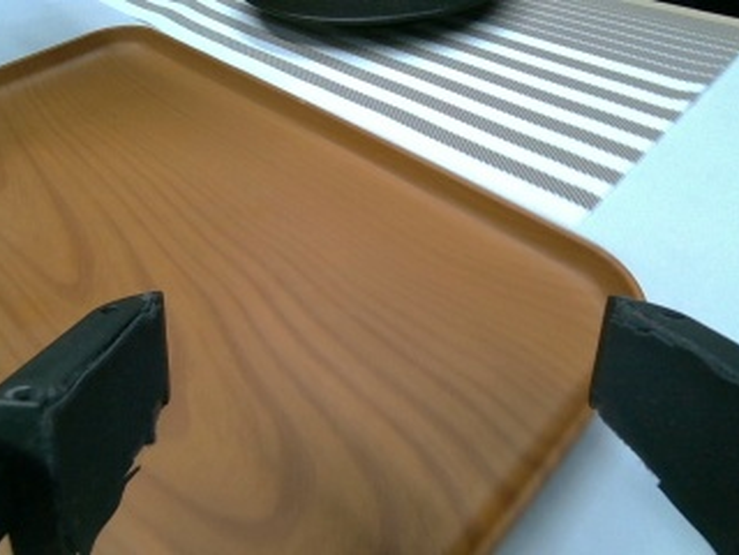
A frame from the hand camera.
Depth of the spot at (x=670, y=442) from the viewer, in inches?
3.1

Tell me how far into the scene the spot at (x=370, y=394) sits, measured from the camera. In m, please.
0.163

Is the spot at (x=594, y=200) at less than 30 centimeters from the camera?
yes

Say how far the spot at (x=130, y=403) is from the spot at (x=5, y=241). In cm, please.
19.2

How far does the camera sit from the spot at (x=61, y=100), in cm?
29.2

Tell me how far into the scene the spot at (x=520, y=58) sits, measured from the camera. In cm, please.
32.0

